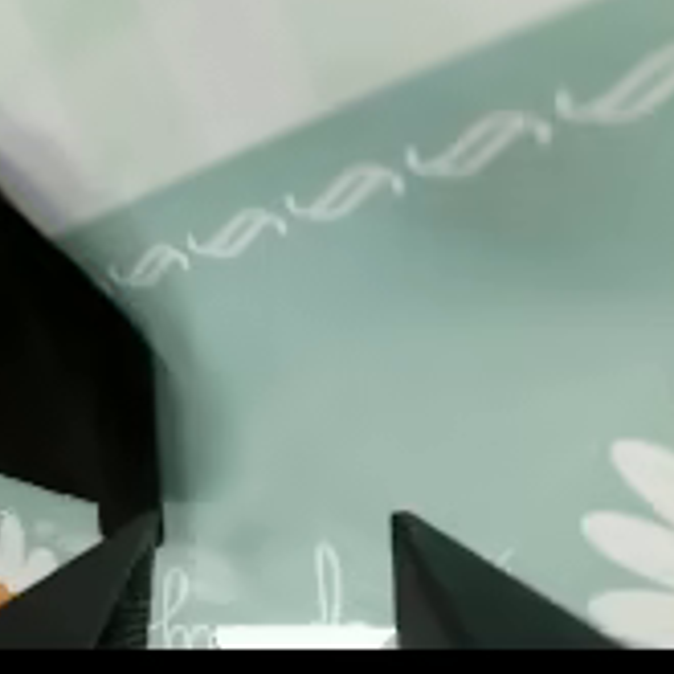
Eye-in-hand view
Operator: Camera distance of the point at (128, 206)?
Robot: 26.6 cm
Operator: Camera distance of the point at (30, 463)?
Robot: 32.8 cm
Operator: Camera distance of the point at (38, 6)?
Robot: 25.6 cm
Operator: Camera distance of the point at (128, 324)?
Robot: 27.7 cm
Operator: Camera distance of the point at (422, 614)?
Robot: 17.1 cm
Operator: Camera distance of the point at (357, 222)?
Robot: 22.5 cm
